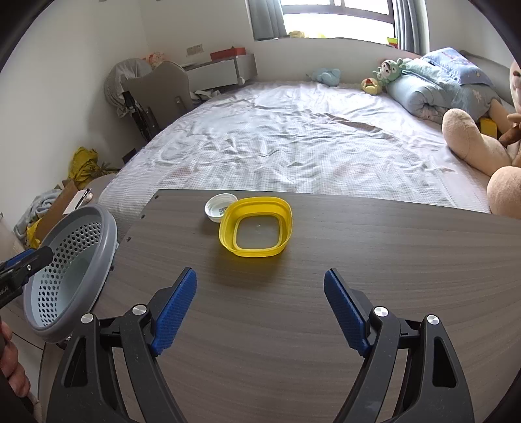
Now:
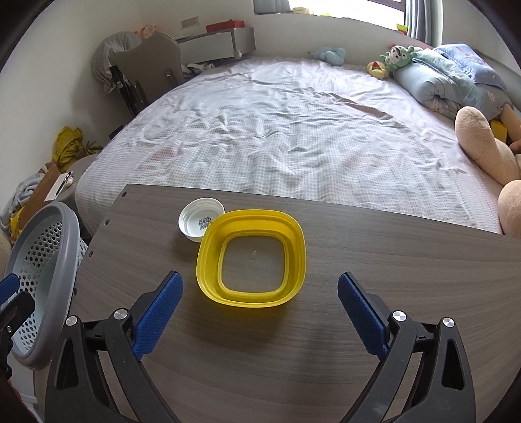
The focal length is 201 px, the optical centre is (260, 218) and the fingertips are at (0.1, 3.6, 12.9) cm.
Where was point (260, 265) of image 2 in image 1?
[262, 233]
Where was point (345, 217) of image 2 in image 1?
[330, 202]
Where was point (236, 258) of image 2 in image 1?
[246, 230]
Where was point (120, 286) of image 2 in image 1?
[157, 257]
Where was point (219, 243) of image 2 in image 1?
[233, 221]
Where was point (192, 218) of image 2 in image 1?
[214, 208]
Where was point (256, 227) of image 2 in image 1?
[260, 210]
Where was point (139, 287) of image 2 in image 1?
[173, 256]
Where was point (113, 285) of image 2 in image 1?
[151, 257]
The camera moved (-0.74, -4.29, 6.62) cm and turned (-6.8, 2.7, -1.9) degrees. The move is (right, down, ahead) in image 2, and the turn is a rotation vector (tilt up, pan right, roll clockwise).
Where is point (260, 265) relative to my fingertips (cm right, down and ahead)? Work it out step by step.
In image 1: (262, 233)
Lens distortion: small
Without the rotation = (262, 233) rotated by (6.8, -2.7, 1.9) degrees = (252, 209)
Parallax in y = 209 - 265 = -56 px
Pixels from centre = 209 - 218 = -9 px
Depth = (focal length · move down - pixels from centre · move ahead) / parallax = (201 · (-4.29) - (-9) · 6.62) / (-56) = (-862.29 - (-59.58)) / (-56) = -802.71 / (-56) = 14.3 cm
Right of the camera = (x - centre x) · depth / focal length = (260 - 260) · 14.3 / 201 = 0.0 cm
Down from the camera = (y - centre y) · depth / focal length = (265 - 218) · 14.3 / 201 = 3.3 cm
Offset = (right, down, depth) - fingertips = (0.0, 3.3, 14.3) - (0.1, 3.6, 12.9) = (-0.1, -0.3, 1.4) cm
Between the fingers? maybe
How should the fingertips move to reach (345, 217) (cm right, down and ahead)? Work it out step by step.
In image 1: (330, 202)
Lens distortion: small
Without the rotation = (330, 202) rotated by (6.8, -2.7, 1.9) degrees = (321, 180)
Parallax in y = 180 - 217 = -37 px
Pixels from centre = 180 - 218 = -38 px
Depth = (focal length · move down - pixels from centre · move ahead) / parallax = (201 · (-4.29) - (-38) · 6.62) / (-37) = (-862.29 - (-251.56)) / (-37) = -610.73 / (-37) = 16.5 cm
Right of the camera ≈ 7.5 cm
Down from the camera ≈ -0.1 cm
Offset = (right, down, depth) - fingertips = (7.5, -0.1, 16.5) - (0.1, 3.6, 12.9) = (7.4, -3.7, 3.6) cm
Between the fingers? no
